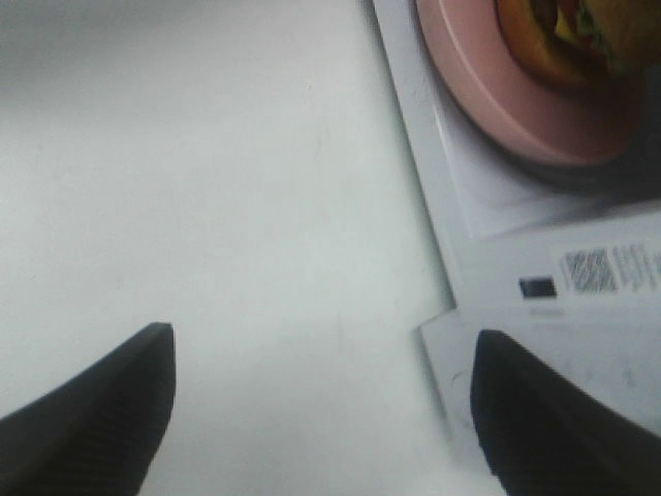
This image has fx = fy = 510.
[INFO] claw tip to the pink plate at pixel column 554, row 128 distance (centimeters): 26.3
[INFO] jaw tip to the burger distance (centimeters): 28.5
